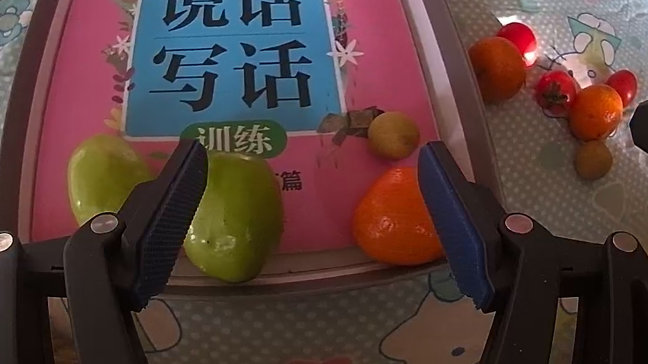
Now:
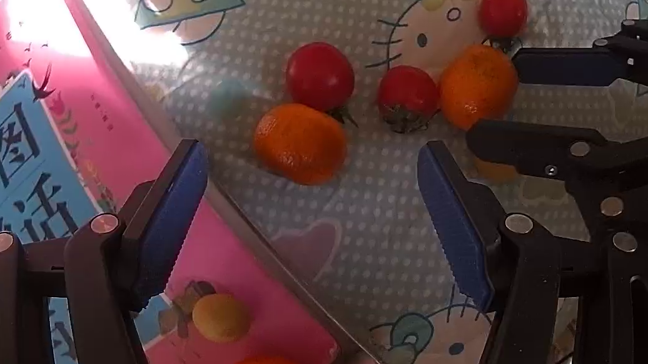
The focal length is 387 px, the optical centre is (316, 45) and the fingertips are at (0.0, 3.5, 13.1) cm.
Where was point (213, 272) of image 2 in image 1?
[398, 109]
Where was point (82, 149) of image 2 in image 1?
out of view
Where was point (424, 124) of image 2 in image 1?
[556, 118]
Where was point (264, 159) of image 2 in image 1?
[481, 57]
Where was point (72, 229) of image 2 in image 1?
[293, 20]
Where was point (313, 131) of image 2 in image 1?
[518, 60]
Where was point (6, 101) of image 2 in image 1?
out of view
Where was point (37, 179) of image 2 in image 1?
out of view
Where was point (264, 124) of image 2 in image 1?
[489, 39]
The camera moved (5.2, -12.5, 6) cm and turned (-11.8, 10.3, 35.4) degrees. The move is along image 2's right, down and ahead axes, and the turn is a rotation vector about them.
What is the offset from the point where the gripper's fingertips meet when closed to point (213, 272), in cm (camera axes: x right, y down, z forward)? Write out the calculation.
Same point in image 1: (398, 109)
Lens distortion: too large to triangulate
Depth ≈ 14.5 cm
Right of the camera ≈ -4.5 cm
Down from the camera ≈ 10.0 cm
Offset = (right, down, depth) - fingertips = (-4.5, 10.0, 14.5) - (0.0, 3.5, 13.1) = (-4.5, 6.5, 1.4) cm
Is that point where the fingertips would close? no
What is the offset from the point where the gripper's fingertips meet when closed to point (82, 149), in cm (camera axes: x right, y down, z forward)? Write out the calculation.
Same point in image 1: out of view, so can't triangulate
Depth ≈ 16.5 cm
Right of the camera ≈ -11.8 cm
Down from the camera ≈ 5.3 cm
Offset = (right, down, depth) - fingertips = (-11.8, 5.3, 16.5) - (0.0, 3.5, 13.1) = (-11.8, 1.8, 3.4) cm
Is that point where the fingertips would close? no
